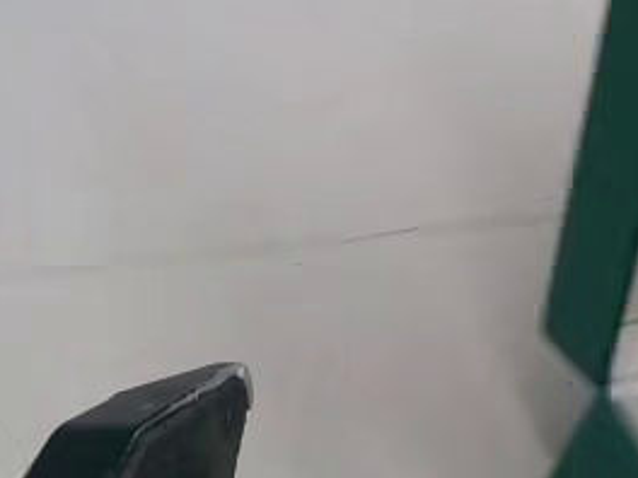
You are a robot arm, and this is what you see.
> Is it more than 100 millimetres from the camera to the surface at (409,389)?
Yes.
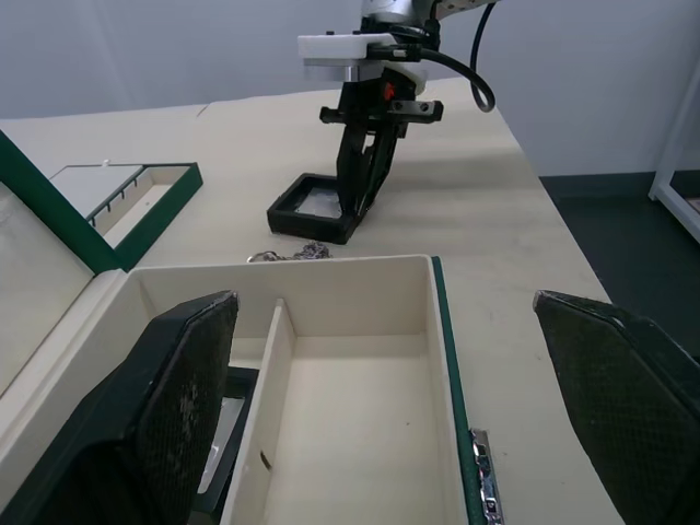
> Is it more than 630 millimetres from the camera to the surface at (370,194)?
No.
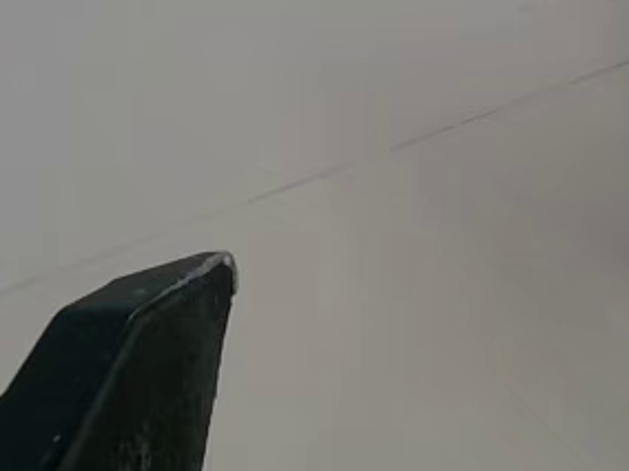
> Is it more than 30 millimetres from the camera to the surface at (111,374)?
Yes.
